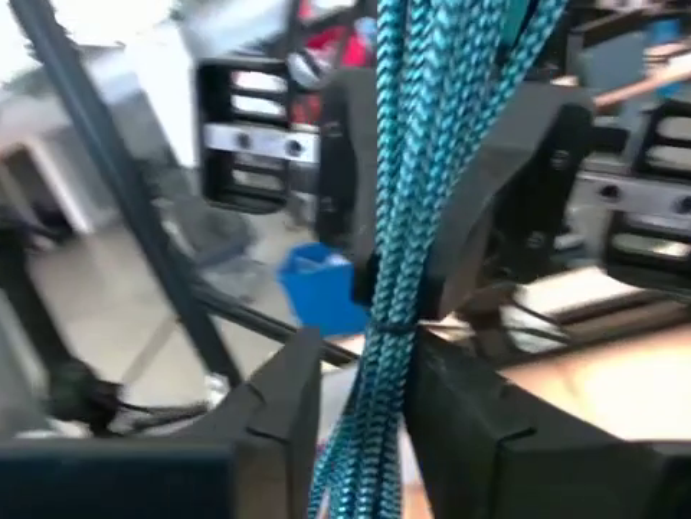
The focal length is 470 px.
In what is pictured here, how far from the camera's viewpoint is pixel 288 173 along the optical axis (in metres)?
0.177

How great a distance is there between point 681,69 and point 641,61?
0.455ft

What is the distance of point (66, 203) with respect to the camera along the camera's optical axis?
483.4cm

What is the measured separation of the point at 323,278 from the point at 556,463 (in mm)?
2285

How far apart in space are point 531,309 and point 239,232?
2913mm

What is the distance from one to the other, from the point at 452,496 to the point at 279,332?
1.800ft

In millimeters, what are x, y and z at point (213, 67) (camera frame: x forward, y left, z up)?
(158, 46, 67)

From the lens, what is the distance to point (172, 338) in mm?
3167

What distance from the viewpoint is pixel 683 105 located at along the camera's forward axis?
144 mm

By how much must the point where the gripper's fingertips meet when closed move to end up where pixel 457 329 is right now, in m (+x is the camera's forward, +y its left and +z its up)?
(0.585, -0.159, -0.083)

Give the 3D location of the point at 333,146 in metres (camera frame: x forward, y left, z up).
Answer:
(0.156, 0.004, 0.038)

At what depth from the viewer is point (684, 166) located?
5.83 inches

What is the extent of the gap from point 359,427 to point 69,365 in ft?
2.339

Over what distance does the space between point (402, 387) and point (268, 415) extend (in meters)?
0.037

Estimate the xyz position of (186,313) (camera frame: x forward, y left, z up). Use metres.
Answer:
(0.599, 0.211, -0.071)

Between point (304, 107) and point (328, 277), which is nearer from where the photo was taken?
point (304, 107)

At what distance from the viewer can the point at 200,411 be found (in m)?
0.727

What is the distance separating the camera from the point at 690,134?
0.147 m

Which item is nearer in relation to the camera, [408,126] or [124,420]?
[408,126]

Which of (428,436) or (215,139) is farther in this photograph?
(215,139)

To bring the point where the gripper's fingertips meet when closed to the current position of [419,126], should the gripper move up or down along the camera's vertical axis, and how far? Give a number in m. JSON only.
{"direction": "up", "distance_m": 0.041}

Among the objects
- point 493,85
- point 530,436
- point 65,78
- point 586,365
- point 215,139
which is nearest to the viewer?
point 530,436

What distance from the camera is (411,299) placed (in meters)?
0.085

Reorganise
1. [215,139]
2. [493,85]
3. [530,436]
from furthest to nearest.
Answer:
[215,139], [493,85], [530,436]

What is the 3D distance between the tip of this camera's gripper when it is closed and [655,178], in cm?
11.0

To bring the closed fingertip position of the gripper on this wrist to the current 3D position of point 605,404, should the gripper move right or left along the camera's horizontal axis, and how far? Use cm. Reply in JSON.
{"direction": "right", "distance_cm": 27.9}

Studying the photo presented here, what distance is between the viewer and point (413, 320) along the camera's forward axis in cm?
8.9
